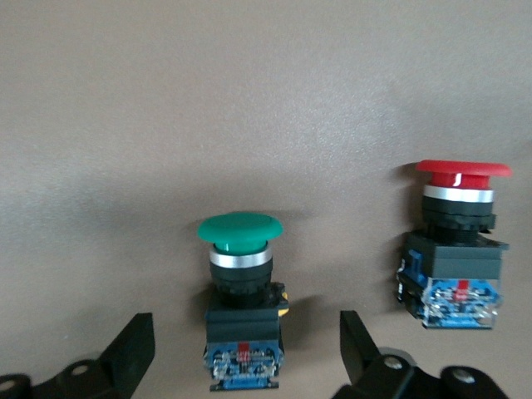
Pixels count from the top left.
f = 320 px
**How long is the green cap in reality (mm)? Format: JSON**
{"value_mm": 37}

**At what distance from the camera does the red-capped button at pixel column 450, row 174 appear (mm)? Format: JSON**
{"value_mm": 144}

